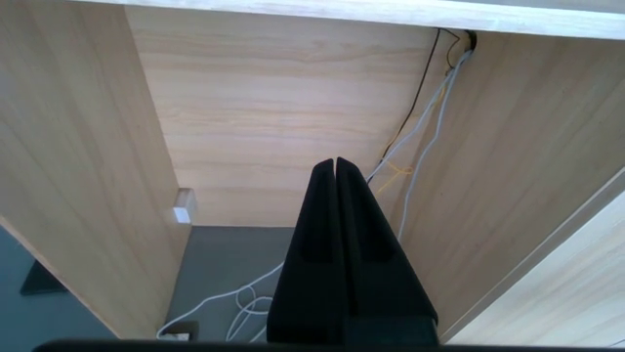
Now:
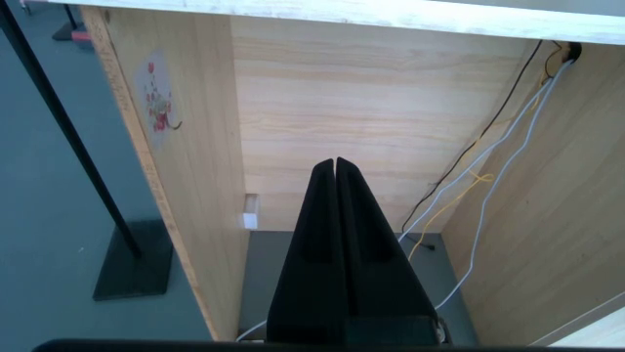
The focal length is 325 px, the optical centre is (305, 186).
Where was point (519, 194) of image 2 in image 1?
[436, 186]
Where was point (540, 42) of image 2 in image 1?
[439, 33]
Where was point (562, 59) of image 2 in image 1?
[464, 49]
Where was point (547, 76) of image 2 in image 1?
[449, 67]
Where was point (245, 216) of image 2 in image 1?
[176, 211]
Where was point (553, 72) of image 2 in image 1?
[454, 63]
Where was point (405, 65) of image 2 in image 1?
[310, 57]
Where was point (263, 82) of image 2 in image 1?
[172, 76]
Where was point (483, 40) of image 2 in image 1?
[384, 32]
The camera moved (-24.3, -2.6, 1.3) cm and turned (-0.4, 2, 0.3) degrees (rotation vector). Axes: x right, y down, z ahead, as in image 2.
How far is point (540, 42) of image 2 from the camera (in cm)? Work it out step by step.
In image 1: (439, 33)
Lens distortion: too large to triangulate
Depth ≈ 69.0 cm
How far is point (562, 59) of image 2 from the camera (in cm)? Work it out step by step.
In image 1: (464, 49)
Lens distortion: too large to triangulate
Depth ≈ 69.5 cm
